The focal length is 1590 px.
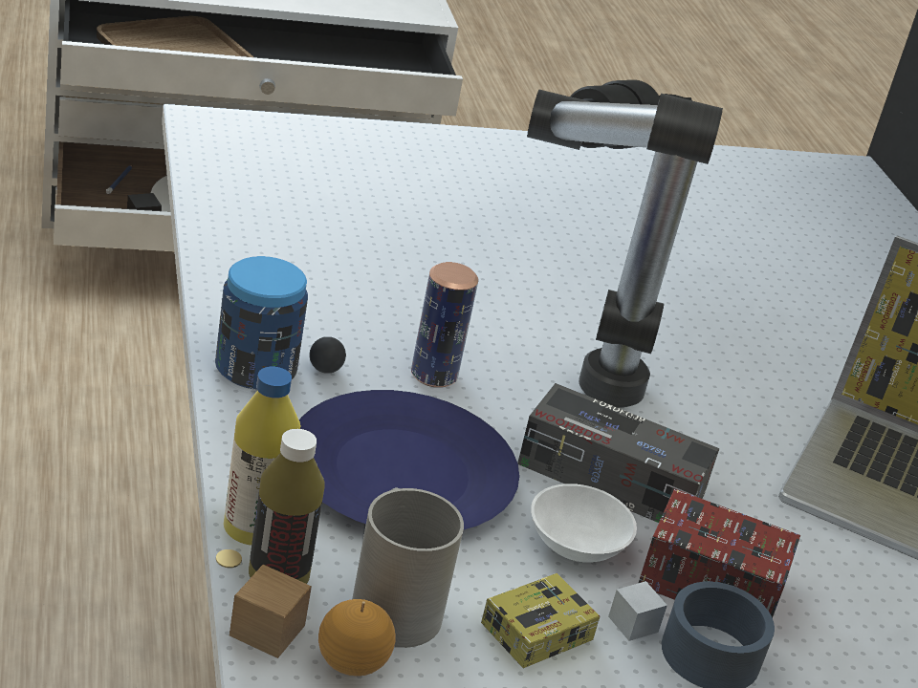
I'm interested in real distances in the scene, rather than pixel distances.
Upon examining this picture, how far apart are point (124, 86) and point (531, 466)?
4.514 feet

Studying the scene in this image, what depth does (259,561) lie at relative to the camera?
1.413 metres

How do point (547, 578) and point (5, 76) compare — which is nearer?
point (547, 578)

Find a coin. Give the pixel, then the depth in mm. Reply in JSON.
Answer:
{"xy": [229, 558], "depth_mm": 1449}

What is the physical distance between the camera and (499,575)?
4.913ft

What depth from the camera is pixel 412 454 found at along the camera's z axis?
1626mm

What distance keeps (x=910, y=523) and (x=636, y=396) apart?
0.322 m

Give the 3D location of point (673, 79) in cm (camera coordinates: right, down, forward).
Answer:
(57.4, -70.7, 424.7)

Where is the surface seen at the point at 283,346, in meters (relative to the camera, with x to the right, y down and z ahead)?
(-0.183, 0.002, 1.653)

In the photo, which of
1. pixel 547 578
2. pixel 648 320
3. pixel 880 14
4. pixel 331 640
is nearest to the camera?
pixel 331 640

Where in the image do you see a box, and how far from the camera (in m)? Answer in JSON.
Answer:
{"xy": [539, 620], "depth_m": 1.409}

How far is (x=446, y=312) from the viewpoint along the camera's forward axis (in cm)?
168.5

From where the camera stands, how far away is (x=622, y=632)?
1459 mm

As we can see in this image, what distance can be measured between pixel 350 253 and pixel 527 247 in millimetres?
241

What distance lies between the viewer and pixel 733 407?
1813mm

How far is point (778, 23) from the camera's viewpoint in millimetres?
4770

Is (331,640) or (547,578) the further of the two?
(547,578)

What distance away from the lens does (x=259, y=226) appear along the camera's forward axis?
6.458 ft

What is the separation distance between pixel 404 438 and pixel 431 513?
0.802 ft
